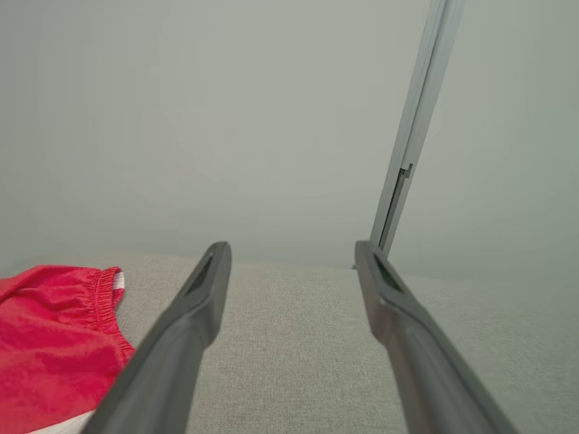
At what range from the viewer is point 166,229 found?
29.09 inches

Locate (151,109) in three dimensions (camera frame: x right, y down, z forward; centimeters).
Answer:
(-27.8, -21.6, 64.2)

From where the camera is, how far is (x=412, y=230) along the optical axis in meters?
0.789

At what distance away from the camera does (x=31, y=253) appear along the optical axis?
742 mm

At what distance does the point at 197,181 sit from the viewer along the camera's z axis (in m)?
0.700

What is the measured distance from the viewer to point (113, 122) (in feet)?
2.121

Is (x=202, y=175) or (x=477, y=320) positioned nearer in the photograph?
(x=477, y=320)

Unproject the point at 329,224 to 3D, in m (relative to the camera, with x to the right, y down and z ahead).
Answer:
(0.097, 0.019, 0.757)

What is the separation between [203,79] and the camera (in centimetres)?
62.7

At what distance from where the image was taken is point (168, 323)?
0.235 feet

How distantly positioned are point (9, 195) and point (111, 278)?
55.5cm

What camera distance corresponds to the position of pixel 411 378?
2.43 inches

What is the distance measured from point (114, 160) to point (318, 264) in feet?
1.712

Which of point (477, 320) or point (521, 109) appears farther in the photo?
point (521, 109)

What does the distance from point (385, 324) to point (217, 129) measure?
25.45 inches

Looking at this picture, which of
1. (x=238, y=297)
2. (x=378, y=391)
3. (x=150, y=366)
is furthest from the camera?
(x=238, y=297)

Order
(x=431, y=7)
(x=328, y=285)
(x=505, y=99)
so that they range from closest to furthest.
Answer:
(x=328, y=285), (x=431, y=7), (x=505, y=99)

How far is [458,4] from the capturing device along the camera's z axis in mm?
606

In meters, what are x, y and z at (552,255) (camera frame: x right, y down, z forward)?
(0.735, 0.108, 0.825)

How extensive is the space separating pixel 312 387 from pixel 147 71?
628 millimetres

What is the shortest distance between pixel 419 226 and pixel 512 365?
0.497m

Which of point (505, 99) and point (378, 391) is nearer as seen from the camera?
point (378, 391)

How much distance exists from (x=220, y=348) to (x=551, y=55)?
0.858 m
